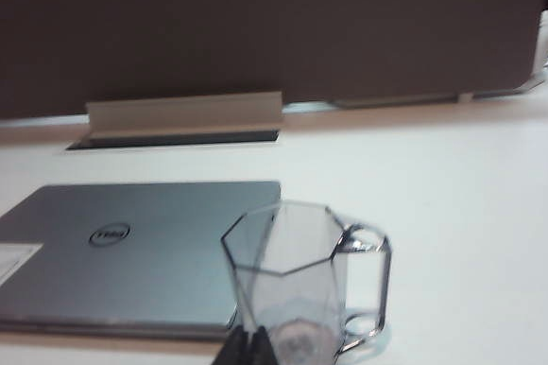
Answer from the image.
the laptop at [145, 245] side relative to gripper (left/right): left
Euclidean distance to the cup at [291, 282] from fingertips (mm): 154
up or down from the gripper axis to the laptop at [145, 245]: down
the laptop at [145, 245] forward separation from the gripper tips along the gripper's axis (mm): 261
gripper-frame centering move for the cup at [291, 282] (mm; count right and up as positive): (6, -100)
